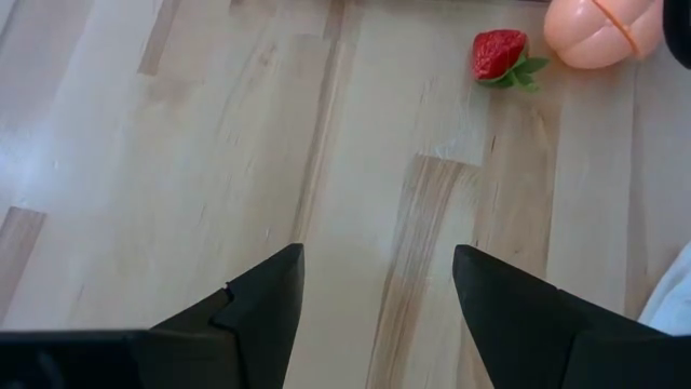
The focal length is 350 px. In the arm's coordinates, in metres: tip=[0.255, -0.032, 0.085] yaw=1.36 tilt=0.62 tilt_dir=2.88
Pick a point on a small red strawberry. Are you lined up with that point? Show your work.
Small red strawberry: pixel (499, 54)
Spot straight below the gripper: (362, 274)
Gap right in the picture ≈ 0.076 m
Gap up in the picture ≈ 0.119 m
Picture right, in the arm's axes = (cos(yaw), sin(yaw)) = (cos(1.36), sin(1.36)) = (0.209, 0.978)
Picture up, in the arm's axes = (-sin(yaw), cos(yaw)) = (-0.978, 0.209)
Move = gap right × picture right + gap up × picture up = 0.076 × (0.209, 0.978) + 0.119 × (-0.978, 0.209) = (-0.100, 0.099) m
New position = tip + move = (0.255, -0.032) + (-0.100, 0.099) = (0.155, 0.067) m
Length of the move = √((-0.100)² + 0.099²) = 0.141 m
Lined up (within 0.02 m)? 0.141 ≥ 0.02, so no
